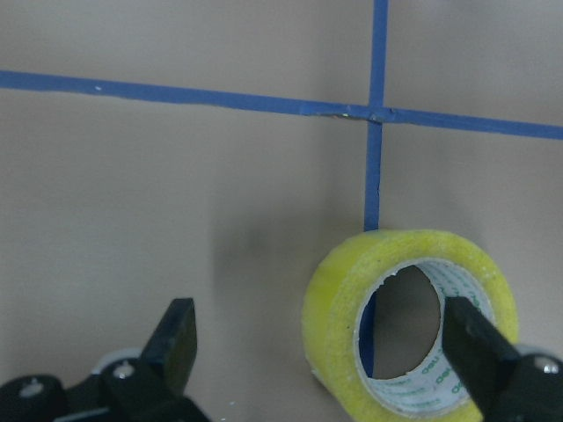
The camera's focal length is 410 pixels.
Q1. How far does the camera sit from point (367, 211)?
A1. 10in, roughly.

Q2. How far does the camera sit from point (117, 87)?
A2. 9in, roughly.

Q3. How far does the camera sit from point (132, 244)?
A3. 9in, roughly.

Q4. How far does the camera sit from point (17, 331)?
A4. 9in, roughly.

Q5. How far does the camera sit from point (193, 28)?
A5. 10in, roughly.

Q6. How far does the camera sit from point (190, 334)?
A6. 5in, roughly.

